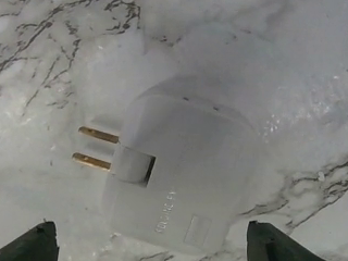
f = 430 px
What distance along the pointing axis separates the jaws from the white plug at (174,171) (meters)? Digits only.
0.036
